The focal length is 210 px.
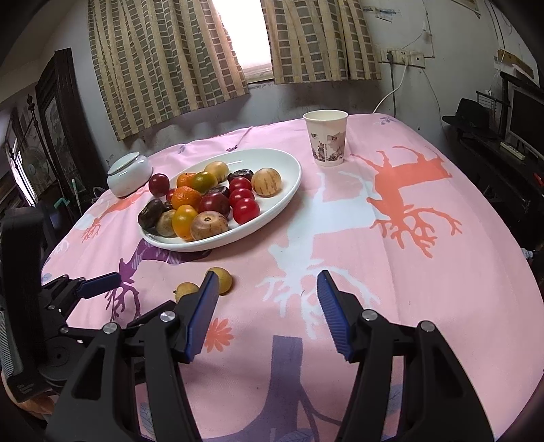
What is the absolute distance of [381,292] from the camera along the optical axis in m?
0.150

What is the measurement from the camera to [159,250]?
25.7 cm

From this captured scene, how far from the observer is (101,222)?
38.2cm

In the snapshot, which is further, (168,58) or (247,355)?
(168,58)

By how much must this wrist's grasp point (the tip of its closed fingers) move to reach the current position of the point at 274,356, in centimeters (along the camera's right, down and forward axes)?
(0.3, 6.6, 0.7)

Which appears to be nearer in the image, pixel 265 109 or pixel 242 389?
pixel 242 389

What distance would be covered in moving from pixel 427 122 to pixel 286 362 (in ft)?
4.048

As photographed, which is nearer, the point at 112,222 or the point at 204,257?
the point at 204,257

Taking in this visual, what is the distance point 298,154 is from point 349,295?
33.0cm

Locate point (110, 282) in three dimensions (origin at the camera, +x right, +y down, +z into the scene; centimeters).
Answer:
(-17.0, 6.4, 17.0)

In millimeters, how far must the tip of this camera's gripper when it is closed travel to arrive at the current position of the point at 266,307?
56

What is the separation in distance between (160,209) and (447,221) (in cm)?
35.4

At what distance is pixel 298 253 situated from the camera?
207 mm

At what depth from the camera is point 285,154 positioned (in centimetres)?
32.9

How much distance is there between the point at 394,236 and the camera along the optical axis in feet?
0.606

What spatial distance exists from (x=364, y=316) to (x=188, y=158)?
535 mm

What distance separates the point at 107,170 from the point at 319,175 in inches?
68.28

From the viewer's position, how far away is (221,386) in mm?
121

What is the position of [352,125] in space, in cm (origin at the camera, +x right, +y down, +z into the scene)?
(20.0, -23.1, 43.7)

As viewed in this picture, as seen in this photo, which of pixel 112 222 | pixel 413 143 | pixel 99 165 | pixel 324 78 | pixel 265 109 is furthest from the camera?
pixel 99 165

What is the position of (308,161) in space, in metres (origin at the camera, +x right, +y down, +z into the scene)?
(0.068, -0.105, 0.350)

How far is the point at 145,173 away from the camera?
0.477m

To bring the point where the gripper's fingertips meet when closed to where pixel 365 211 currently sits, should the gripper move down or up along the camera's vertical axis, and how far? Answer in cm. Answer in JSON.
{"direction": "up", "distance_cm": 4.9}

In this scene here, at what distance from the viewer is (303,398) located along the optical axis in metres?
0.106

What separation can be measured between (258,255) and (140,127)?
1.216m

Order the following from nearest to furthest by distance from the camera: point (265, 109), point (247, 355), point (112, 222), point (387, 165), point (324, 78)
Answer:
point (247, 355) < point (387, 165) < point (112, 222) < point (324, 78) < point (265, 109)

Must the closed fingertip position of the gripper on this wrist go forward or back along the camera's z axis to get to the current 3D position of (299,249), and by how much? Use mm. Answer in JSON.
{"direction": "forward", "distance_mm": 82}
